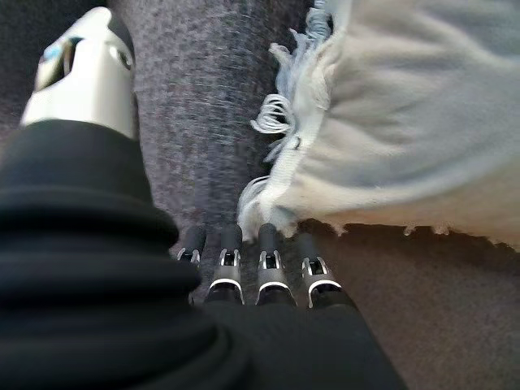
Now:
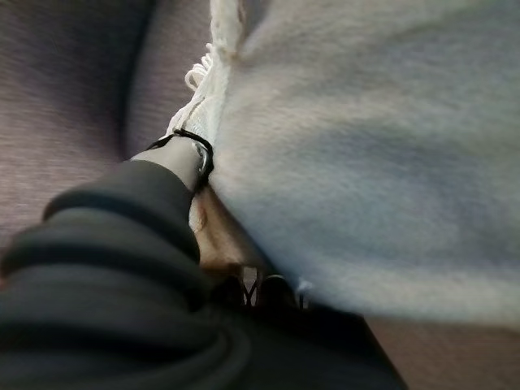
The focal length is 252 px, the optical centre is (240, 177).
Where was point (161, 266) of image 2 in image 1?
on the gripper
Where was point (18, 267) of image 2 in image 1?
on the gripper
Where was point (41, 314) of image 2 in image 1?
on the gripper
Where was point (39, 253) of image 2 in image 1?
on the gripper
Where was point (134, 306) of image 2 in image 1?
on the gripper
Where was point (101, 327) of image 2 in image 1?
on the gripper
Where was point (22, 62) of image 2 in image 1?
out of view
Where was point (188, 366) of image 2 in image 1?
on the gripper
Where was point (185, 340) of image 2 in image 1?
on the gripper
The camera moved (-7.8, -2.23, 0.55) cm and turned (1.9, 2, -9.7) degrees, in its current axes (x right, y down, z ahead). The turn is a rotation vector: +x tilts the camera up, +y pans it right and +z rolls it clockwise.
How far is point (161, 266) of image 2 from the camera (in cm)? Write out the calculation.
Match in image 1: it moves with the camera, so can't triangulate
Depth by eye ≈ 5.0 cm
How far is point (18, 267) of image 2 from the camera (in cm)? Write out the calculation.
Match in image 1: it moves with the camera, so can't triangulate
Depth by eye ≈ 4.3 cm
